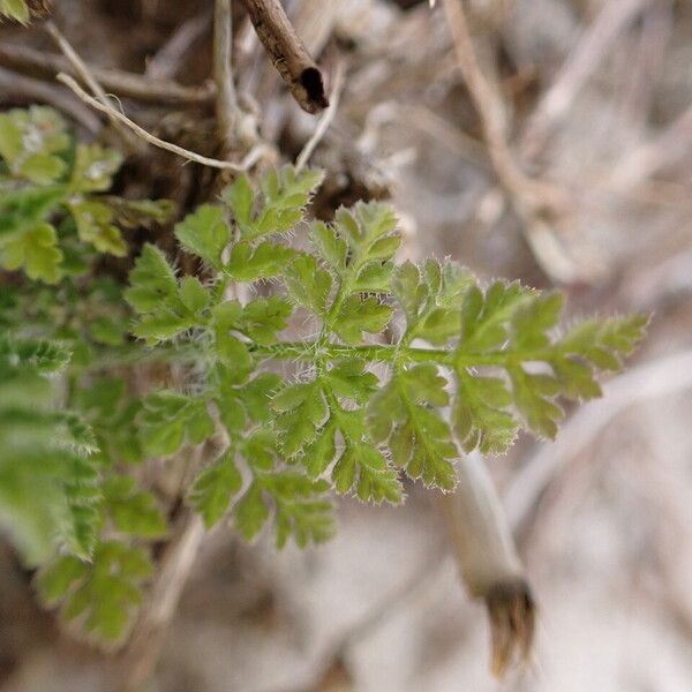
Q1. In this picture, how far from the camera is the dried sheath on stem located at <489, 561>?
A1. 9.5 centimetres.

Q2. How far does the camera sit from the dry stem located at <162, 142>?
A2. 8.4 centimetres or so.

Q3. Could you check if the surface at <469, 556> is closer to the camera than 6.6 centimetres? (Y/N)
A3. N

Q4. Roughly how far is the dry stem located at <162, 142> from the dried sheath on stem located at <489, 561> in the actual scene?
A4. Just about 4.4 centimetres.

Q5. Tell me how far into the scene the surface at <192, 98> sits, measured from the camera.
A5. 9.4 centimetres from the camera.

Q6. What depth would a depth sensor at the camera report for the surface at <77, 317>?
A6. The surface at <77, 317> sits about 9.1 centimetres away.

